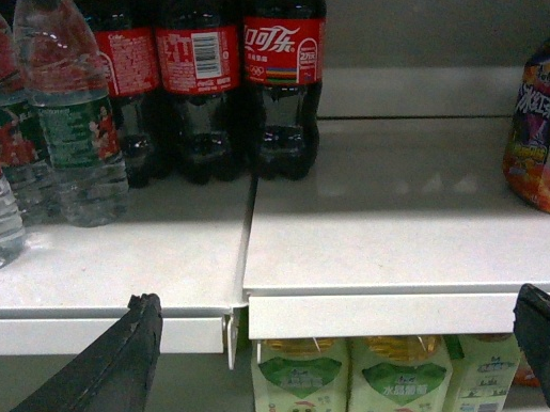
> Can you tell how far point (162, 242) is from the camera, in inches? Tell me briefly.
The depth of point (162, 242) is 14.7 inches.
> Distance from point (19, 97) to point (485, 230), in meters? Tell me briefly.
A straight line from point (485, 230) to point (19, 97) would be 0.405 meters long.
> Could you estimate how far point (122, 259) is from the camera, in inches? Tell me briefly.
Seen from the camera, point (122, 259) lies at a depth of 13.9 inches.
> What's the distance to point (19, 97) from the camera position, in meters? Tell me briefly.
The distance between the lens and point (19, 97) is 0.356 meters.
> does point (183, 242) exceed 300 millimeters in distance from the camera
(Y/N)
Y
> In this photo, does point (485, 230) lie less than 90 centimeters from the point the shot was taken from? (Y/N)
Y
